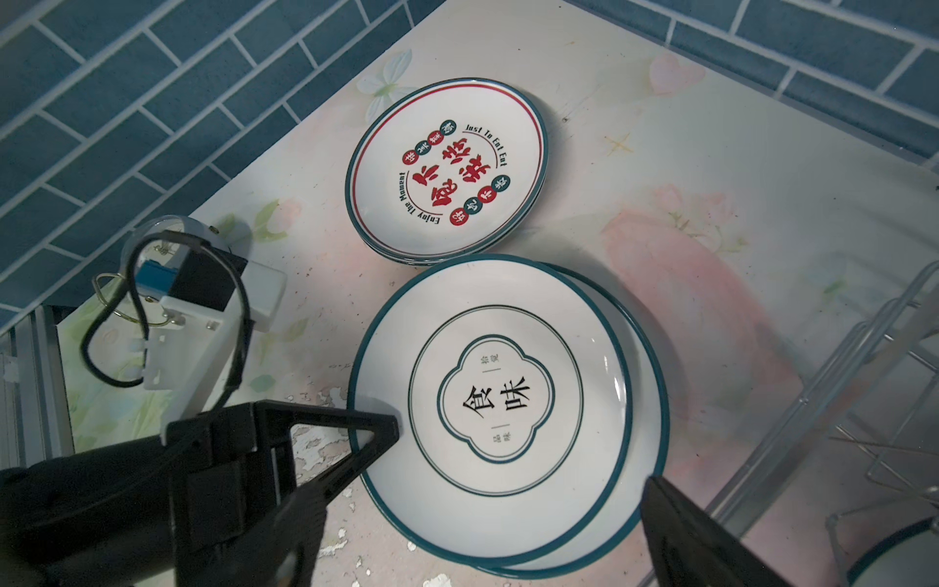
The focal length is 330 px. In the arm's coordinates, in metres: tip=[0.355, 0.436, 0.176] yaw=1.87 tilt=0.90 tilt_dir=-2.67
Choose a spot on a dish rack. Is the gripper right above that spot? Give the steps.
Dish rack: at (852, 372)
Where the gripper would land: (518, 476)
Offset right in the picture ~ 0.221 m
Offset up in the picture ~ 0.058 m
Picture right, in the arm's axes = (cos(yaw), sin(yaw)) = (cos(1.87), sin(1.87)) = (-0.295, 0.956)
Picture up, in the arm's axes = (-sin(yaw), cos(yaw)) = (-0.956, -0.295)
Move = offset right * picture right + offset up * picture up = 0.221 * (-0.295, 0.956) + 0.058 * (-0.956, -0.295) = (-0.121, 0.194) m
Goal = tip + move = (0.355, 0.436) + (-0.121, 0.194) = (0.234, 0.630) m
Length of the move = sqrt((-0.121)**2 + 0.194**2) = 0.229 m
Lined up (within 0.02 m)? 0.229 >= 0.02, so no
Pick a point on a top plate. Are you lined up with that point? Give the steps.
Top plate: at (445, 176)
Where the gripper would land: (518, 476)
Offset right in the picture ~ -0.060 m
Offset up in the picture ~ 0.256 m
Picture right, in the arm's axes = (cos(yaw), sin(yaw)) = (cos(1.87), sin(1.87)) = (-0.295, 0.956)
Picture up, in the arm's axes = (-sin(yaw), cos(yaw)) = (-0.956, -0.295)
Move = offset right * picture right + offset up * picture up = -0.060 * (-0.295, 0.956) + 0.256 * (-0.956, -0.295) = (-0.227, -0.133) m
Goal = tip + move = (0.355, 0.436) + (-0.227, -0.133) = (0.128, 0.303) m
Length of the move = sqrt((-0.227)**2 + (-0.133)**2) = 0.263 m
Lined up (within 0.02 m)? 0.263 >= 0.02, so no
